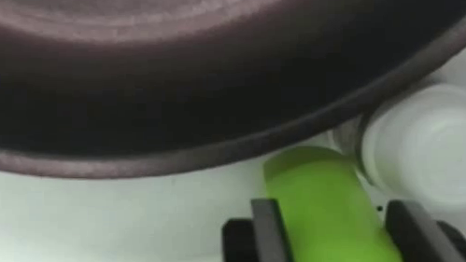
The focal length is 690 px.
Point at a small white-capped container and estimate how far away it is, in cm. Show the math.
Pixel: (428, 146)
Edge pixels: (399, 98), (454, 209)
Apparent span = sqrt((454 - 399)**2 + (209 - 98)**2) = 124 px
True span ~ 3.3 cm
Distance = focal length * true span / apparent span = 690 * 3.3 / 124 = 18.4 cm
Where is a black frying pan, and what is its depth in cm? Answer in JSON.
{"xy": [67, 4], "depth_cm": 23.8}
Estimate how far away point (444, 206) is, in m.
0.185
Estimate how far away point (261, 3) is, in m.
0.234
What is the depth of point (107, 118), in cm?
21.4
